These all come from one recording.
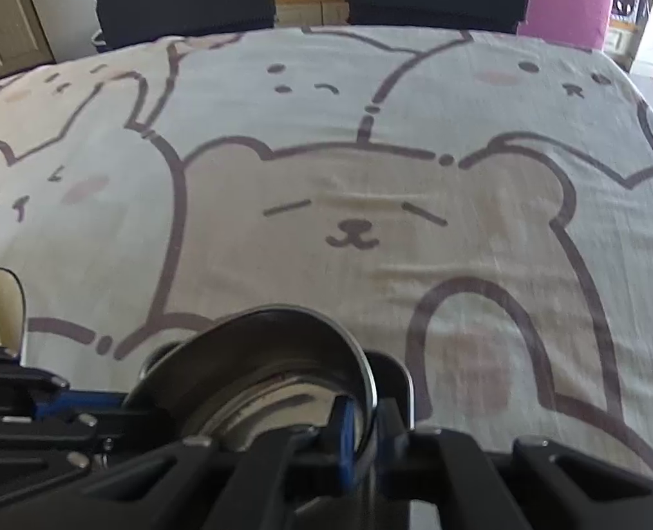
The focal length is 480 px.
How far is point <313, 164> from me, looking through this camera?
38.6 centimetres
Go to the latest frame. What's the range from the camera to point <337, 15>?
190.1 centimetres
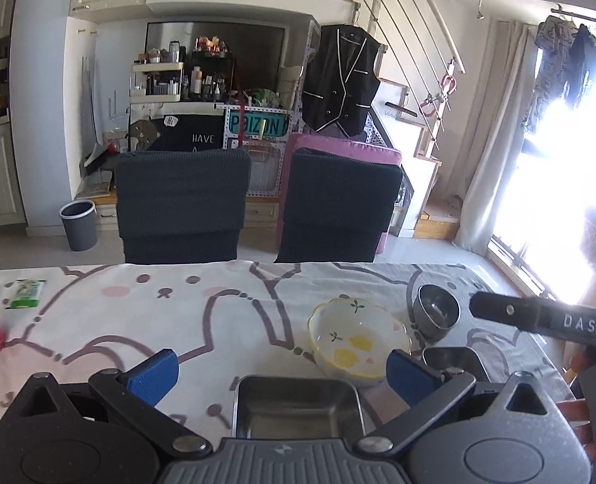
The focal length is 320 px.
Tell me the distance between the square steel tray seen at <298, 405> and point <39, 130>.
210.9 centimetres
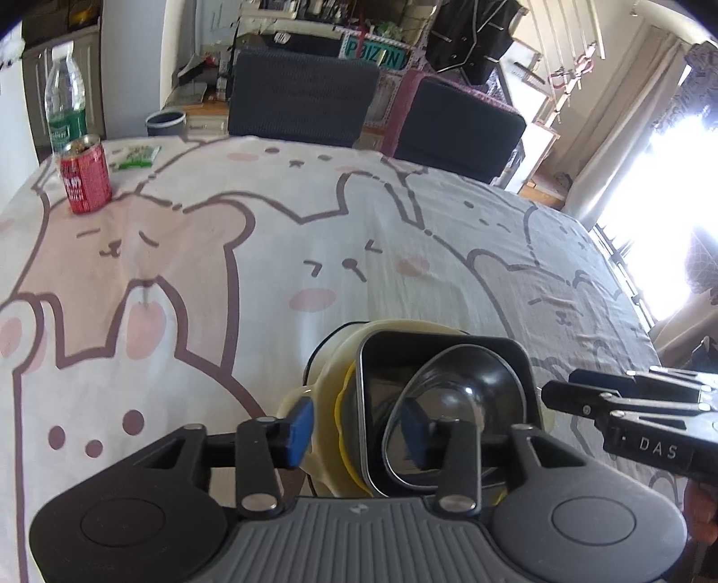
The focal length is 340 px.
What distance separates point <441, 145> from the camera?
95.8 centimetres
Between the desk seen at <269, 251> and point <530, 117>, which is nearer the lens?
the desk seen at <269, 251>
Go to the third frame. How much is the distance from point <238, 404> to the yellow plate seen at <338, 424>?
10.1 centimetres
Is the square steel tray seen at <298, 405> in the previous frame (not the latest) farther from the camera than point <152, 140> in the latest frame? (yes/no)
no
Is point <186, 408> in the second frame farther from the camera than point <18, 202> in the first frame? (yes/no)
no
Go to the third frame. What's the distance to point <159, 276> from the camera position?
30.0 centimetres
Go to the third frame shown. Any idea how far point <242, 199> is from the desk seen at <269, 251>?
10.4 centimetres
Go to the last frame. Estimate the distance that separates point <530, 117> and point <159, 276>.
242.3 centimetres
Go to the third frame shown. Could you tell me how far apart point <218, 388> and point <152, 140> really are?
47.7 centimetres
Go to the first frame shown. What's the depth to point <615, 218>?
32.9 centimetres
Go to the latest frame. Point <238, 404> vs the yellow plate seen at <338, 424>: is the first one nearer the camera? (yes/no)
no
